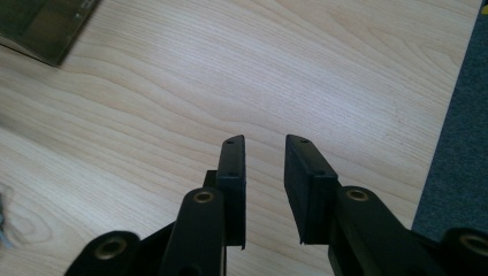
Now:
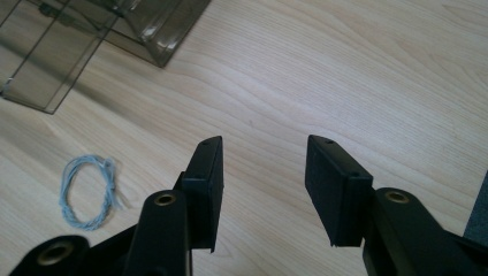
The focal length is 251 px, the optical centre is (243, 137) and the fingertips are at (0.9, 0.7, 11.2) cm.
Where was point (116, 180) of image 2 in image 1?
[5, 210]
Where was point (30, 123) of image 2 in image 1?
out of view
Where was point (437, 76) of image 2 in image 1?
[377, 52]
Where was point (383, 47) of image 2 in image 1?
[316, 23]
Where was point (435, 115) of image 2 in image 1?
[376, 98]
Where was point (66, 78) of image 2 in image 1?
out of view
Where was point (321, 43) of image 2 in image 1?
[245, 22]
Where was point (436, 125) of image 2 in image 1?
[378, 110]
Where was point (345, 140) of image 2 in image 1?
[276, 136]
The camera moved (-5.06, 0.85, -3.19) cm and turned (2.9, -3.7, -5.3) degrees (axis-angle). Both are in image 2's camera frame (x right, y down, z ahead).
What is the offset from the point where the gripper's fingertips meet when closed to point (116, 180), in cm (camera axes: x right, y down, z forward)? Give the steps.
Same point in image 1: (5, 210)
Lens distortion: small
Corrected for the turn = (5, 210) rotated by (-2.9, 3.7, 5.3) degrees = (25, 199)
Parallax in x = 25 - 116 = -91 px
Pixels from centre = 25 - 243 = -218 px
Depth = (focal length * move right - pixels from centre * move ahead) / parallax = (251 * (-5.06) - (-218) * (-3.19)) / (-91) = (-1270.06 - 695.42) / (-91) = -1965.48 / (-91) = 21.6 cm
Right of the camera = (x - centre x) * depth / focal length = (116 - 243) * 21.6 / 251 = -10.9 cm
Down from the camera = (y - centre y) * depth / focal length = (180 - 137) * 21.6 / 251 = 3.7 cm
From the fingertips = (right, down, depth) - fingertips = (-10.9, 3.7, 21.6) - (0.9, 0.7, 11.2) = (-11.8, 3.0, 10.4) cm
Between the fingers? no
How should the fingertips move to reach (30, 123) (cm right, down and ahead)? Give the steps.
Same point in image 1: out of view, so can't triangulate
Depth by eye ~ 23.6 cm
Right of the camera ~ -20.3 cm
Down from the camera ~ -1.3 cm
From the fingertips = (right, down, depth) - fingertips = (-20.3, -1.3, 23.6) - (0.9, 0.7, 11.2) = (-21.2, -2.0, 12.4) cm
Between the fingers? no
